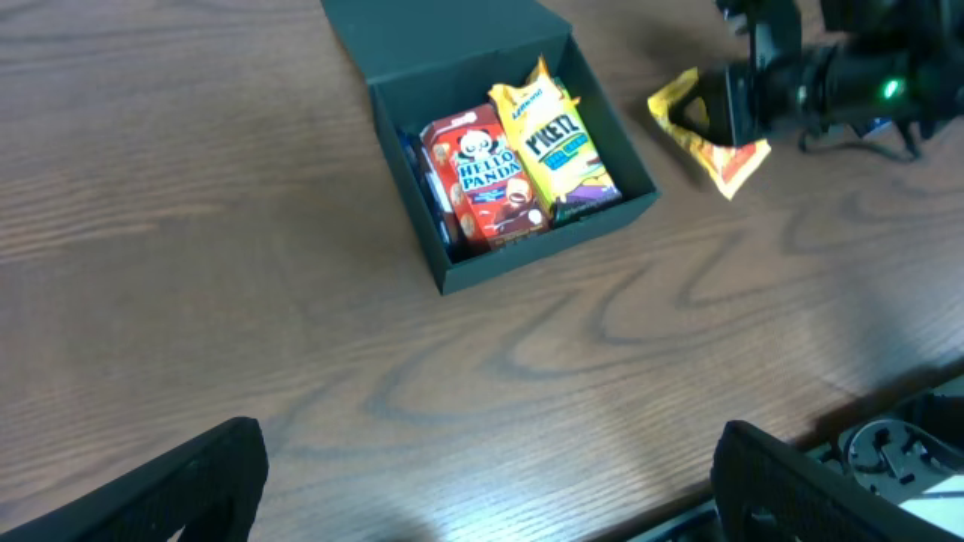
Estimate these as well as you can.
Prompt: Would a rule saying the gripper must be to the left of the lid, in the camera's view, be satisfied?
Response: no

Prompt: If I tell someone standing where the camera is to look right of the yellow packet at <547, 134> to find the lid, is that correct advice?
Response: no

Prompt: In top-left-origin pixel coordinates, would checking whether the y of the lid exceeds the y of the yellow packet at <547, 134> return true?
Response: no

